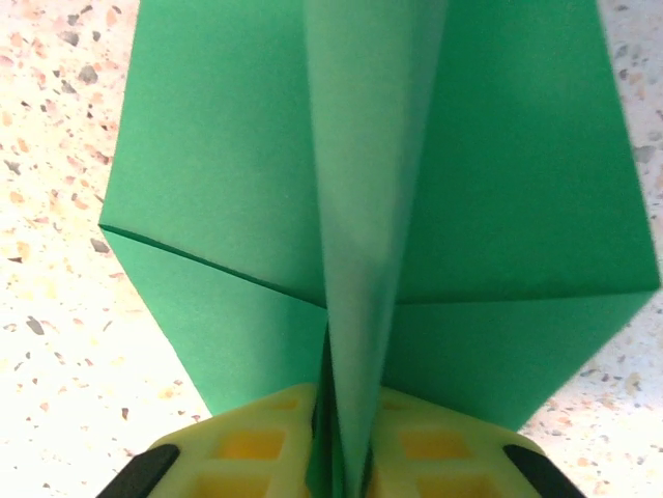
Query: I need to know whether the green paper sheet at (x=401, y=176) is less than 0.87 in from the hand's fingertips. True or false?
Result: false
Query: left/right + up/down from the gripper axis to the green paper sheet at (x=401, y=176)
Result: right 0.5 in / up 2.0 in
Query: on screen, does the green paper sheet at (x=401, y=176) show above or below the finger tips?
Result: above
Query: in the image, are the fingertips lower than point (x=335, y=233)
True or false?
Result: true
